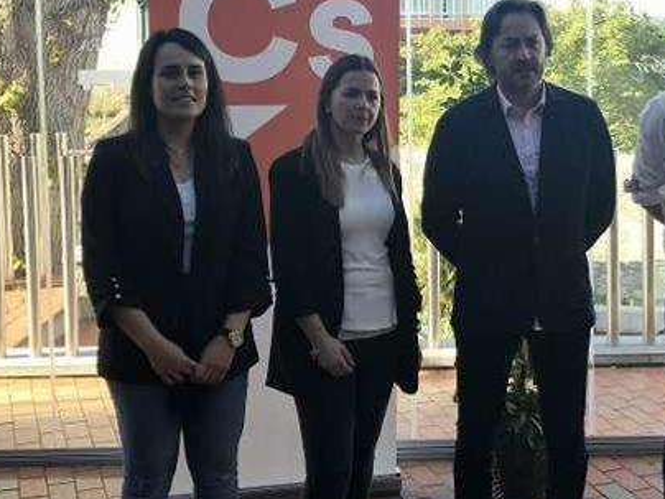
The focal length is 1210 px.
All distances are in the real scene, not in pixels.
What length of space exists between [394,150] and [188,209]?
34.0 inches

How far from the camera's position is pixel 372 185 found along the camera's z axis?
2.99 m

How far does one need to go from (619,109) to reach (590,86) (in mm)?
306

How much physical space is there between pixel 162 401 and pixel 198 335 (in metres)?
0.17

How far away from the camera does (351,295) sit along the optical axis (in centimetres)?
293

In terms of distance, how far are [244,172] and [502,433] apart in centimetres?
178

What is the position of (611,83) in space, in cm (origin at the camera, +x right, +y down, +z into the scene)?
(120, -72, 517)

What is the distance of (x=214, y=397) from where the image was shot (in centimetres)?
287

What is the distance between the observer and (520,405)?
4343 mm

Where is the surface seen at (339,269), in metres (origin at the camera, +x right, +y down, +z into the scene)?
(0.02, 0.05, 2.91)

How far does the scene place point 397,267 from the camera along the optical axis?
3.00 metres

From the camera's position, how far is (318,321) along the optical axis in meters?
2.88

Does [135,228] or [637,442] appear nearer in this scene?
[135,228]

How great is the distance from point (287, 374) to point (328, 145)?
1.85 feet

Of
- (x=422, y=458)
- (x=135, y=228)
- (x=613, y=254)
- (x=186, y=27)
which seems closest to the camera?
(x=135, y=228)

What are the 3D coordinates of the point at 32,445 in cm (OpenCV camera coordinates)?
(-125, 82, 513)

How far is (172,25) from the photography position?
391 cm

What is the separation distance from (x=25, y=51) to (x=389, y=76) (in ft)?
10.7

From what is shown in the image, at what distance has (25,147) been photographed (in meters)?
6.51

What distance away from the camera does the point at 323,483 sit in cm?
295

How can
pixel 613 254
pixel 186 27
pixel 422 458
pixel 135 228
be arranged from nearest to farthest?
1. pixel 135 228
2. pixel 186 27
3. pixel 422 458
4. pixel 613 254

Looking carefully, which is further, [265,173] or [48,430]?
[48,430]

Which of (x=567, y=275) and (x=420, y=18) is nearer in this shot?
(x=567, y=275)
